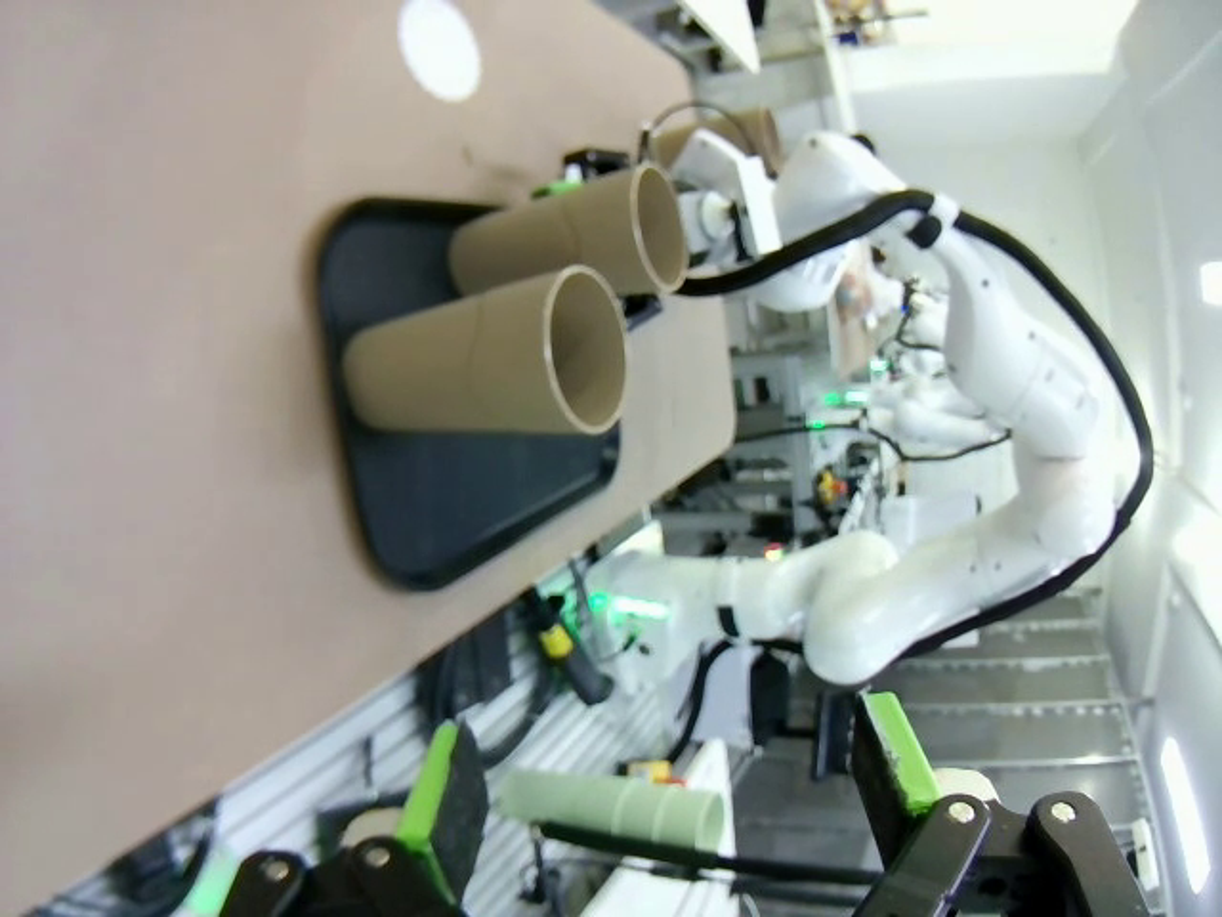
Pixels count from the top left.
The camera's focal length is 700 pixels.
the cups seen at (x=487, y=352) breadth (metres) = 0.074
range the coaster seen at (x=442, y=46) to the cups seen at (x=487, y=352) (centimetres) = 32.0
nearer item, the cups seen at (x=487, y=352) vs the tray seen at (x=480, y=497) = cups
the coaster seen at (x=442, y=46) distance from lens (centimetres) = 47.2
